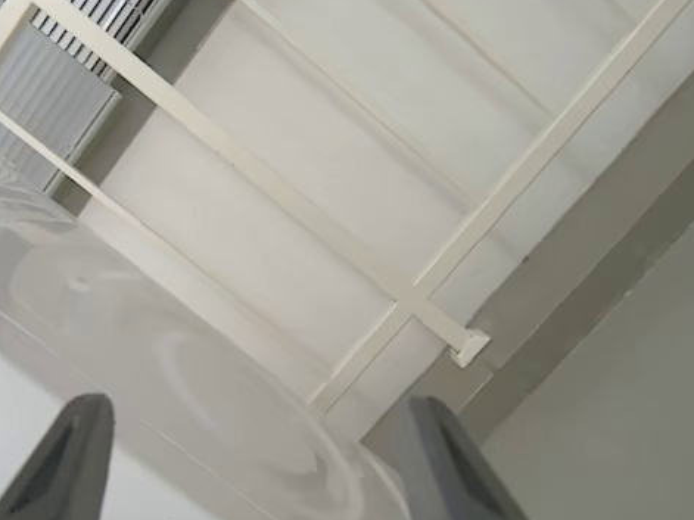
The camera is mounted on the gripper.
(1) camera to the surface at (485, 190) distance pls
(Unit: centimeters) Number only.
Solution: 123.0
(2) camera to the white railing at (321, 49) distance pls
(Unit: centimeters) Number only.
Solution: 116.7
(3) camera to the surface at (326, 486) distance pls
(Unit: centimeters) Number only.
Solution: 57.1
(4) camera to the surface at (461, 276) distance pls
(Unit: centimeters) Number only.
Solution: 131.7
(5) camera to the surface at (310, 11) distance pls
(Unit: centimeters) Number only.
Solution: 115.8
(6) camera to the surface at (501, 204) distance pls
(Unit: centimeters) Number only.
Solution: 119.8
